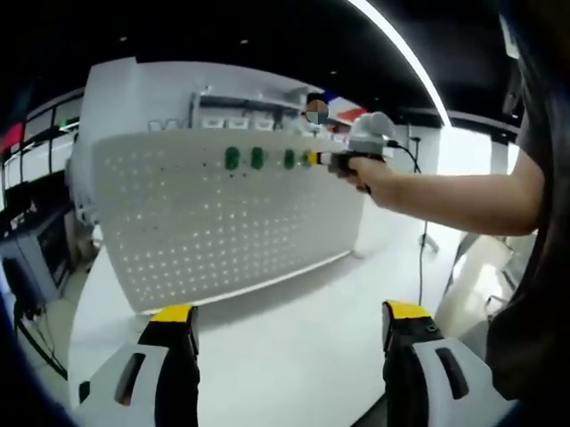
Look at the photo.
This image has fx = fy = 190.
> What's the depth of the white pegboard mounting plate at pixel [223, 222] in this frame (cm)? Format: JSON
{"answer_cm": 35.7}
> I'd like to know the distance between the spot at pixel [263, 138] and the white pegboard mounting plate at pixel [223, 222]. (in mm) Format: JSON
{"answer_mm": 184}
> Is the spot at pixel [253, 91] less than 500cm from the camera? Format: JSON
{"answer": true}
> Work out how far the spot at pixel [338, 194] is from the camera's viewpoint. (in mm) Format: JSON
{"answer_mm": 526}
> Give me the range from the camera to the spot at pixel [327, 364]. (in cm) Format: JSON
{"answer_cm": 25.9}
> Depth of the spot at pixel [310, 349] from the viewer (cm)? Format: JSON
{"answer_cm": 29.3}
